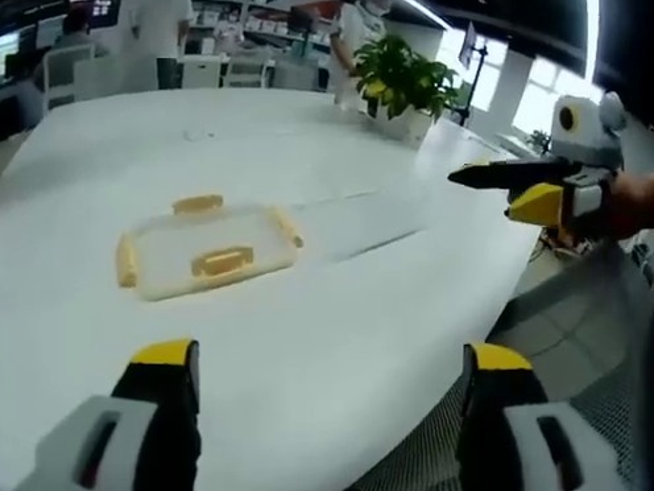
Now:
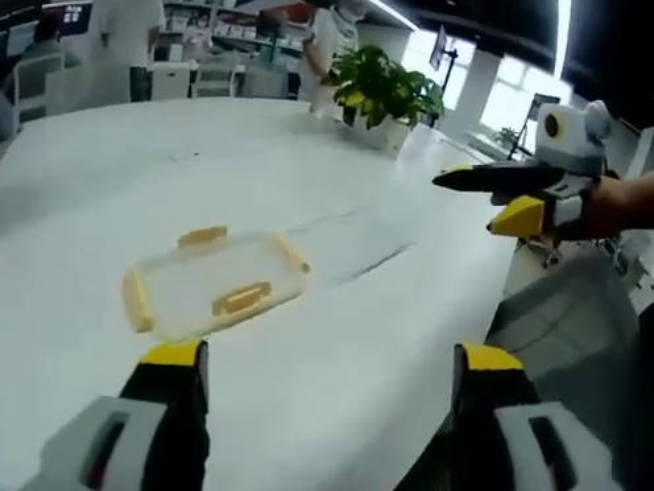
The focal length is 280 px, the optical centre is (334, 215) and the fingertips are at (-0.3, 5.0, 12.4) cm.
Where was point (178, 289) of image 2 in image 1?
[167, 251]
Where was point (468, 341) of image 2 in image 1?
[476, 336]
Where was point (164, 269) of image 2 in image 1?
[156, 232]
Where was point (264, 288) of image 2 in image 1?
[246, 253]
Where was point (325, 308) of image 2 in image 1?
[313, 282]
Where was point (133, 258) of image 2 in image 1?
[130, 221]
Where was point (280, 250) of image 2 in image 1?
[275, 222]
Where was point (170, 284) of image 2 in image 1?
[160, 246]
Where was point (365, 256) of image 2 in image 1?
[369, 237]
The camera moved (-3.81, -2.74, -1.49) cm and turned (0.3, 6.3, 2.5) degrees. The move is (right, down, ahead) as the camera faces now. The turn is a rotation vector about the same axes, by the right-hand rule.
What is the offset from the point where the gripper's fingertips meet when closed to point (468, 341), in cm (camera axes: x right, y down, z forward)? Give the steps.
In image 1: (476, 336)
Lens distortion: too large to triangulate
Estimated depth ≈ 28.7 cm
Right of the camera ≈ 16.3 cm
Down from the camera ≈ 15.3 cm
From the fingertips = (right, down, depth) - fingertips = (16.3, 15.3, 28.7) - (-0.3, 5.0, 12.4) = (16.6, 10.3, 16.3) cm
Between the fingers? no
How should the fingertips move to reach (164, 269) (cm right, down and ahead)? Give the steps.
In image 1: (156, 232)
Lens distortion: large, but it has little effect on this depth
Without the rotation = (156, 232) rotated by (-0.3, -6.3, -2.5) degrees = (110, 244)
Shift in x = 110 - 164 = -54 px
Pixels from centre = 110 - 334 = -224 px
Depth = (focal length * move right - pixels from centre * move ahead) / shift = (280 * (-3.81) - (-224) * (-1.49)) / (-54) = (-1066.8 - 333.76) / (-54) = -1400.56 / (-54) = 25.9 cm
Right of the camera ≈ -18.5 cm
Down from the camera ≈ 5.9 cm
From the fingertips = (right, down, depth) - fingertips = (-18.5, 5.9, 25.9) - (-0.3, 5.0, 12.4) = (-18.2, 0.9, 13.5) cm
Between the fingers? no
